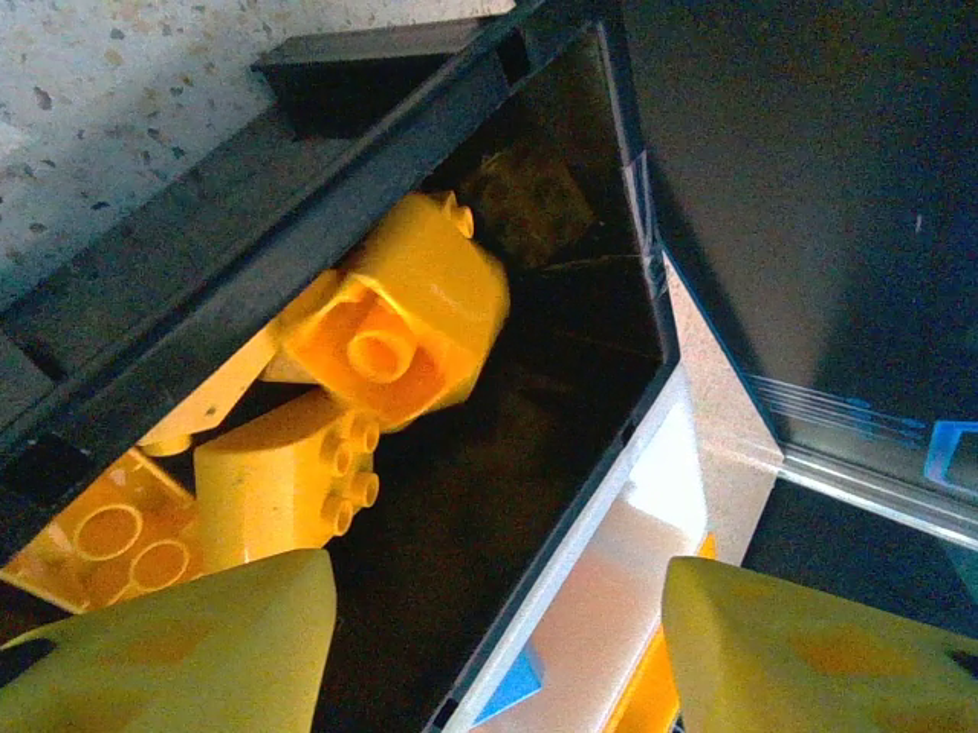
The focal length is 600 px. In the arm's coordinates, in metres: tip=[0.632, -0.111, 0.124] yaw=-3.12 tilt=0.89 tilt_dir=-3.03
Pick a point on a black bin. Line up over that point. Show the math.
Black bin: pixel (229, 260)
Spot straight below the gripper: (264, 443)
Error right in the picture ≈ -0.019 m
Error up in the picture ≈ 0.050 m
Picture right, in the arm's axes = (cos(yaw), sin(yaw)) = (cos(-3.12), sin(-3.12)) = (-1.000, -0.022)
Picture up, in the arm's axes = (-sin(yaw), cos(yaw)) = (0.022, -1.000)
Move = error right · picture right + error up · picture up = -0.019 · (-1.000, -0.022) + 0.050 · (0.022, -1.000) = (0.020, -0.050) m
Goal = tip + move = (0.632, -0.111) + (0.020, -0.050) = (0.652, -0.161) m
Length of the move = √(0.020² + (-0.050)²) = 0.054 m
Lined up before the move (within 0.02 m)? 0.054 ≥ 0.02, so no
